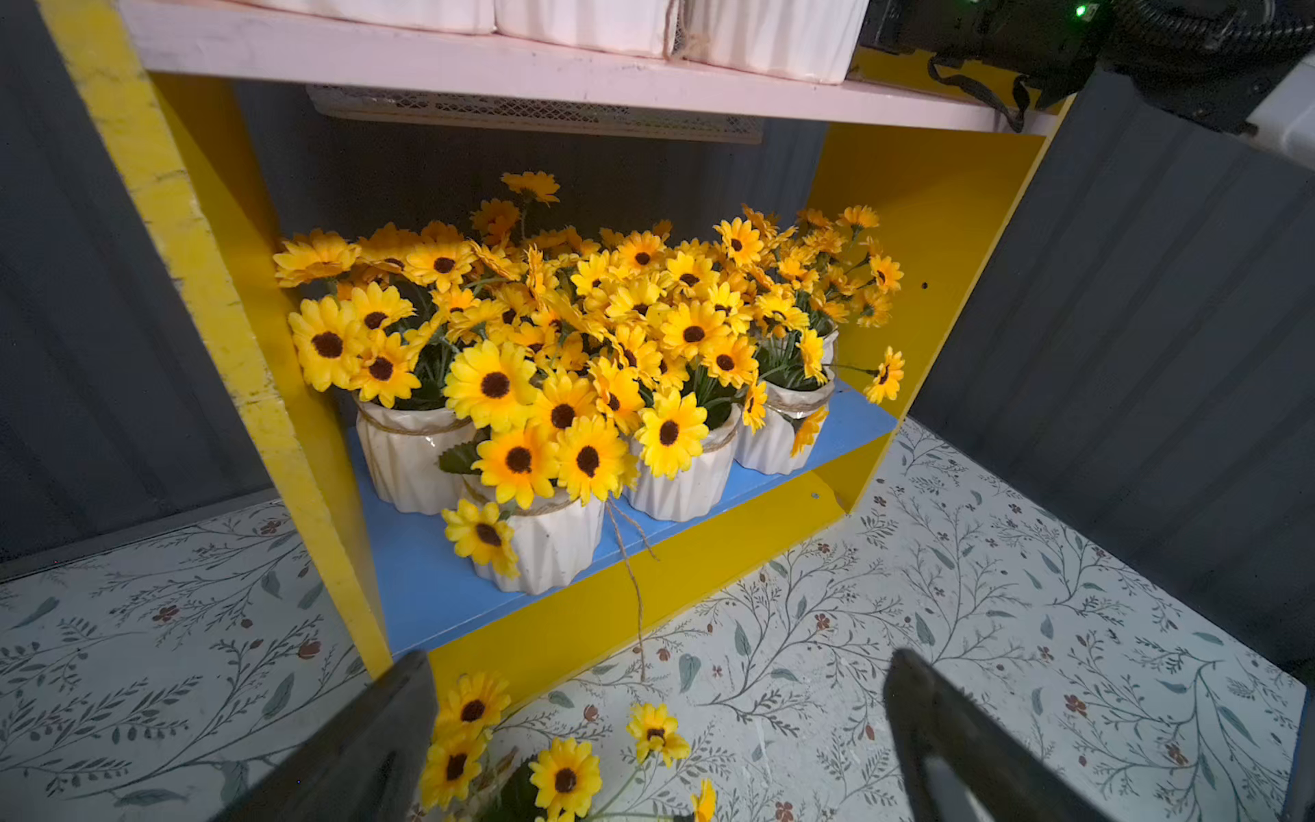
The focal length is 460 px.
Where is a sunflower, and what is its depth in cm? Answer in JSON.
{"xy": [568, 780], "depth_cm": 23.5}
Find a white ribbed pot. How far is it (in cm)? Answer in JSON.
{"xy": [682, 498], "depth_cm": 32.9}
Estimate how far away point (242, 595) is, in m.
0.40
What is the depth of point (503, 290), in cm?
30.1
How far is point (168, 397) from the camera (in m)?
0.42
